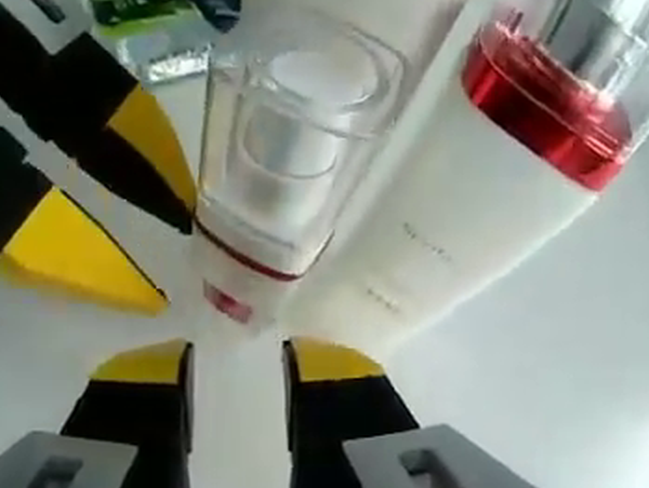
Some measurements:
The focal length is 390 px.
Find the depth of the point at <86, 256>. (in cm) 7.9 centimetres
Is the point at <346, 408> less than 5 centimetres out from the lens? No
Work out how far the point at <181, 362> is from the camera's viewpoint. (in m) 0.092 metres
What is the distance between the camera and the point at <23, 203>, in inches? 2.6 inches
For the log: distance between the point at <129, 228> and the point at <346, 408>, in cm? 12.4 centimetres
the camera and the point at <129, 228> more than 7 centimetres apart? Yes
